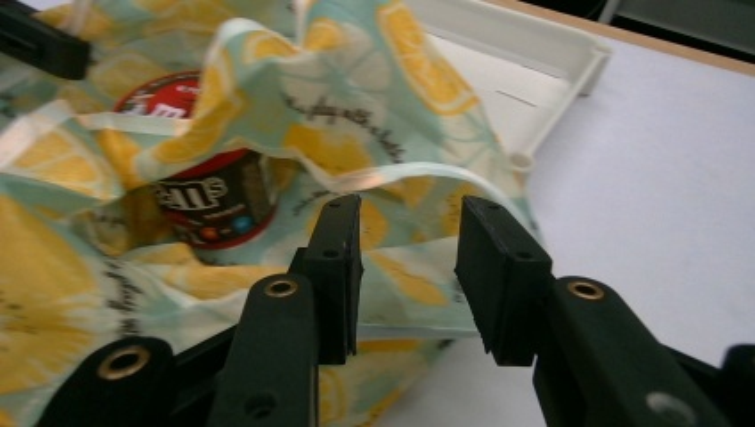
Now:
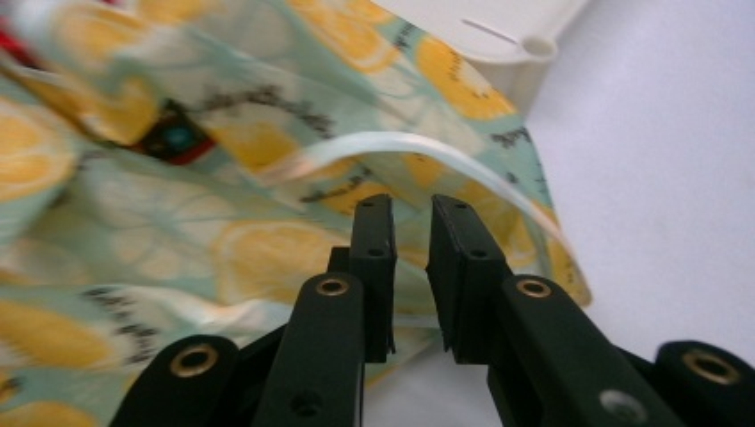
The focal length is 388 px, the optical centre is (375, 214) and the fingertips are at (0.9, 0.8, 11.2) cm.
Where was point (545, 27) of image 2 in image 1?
[525, 143]
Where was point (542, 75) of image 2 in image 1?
[524, 181]
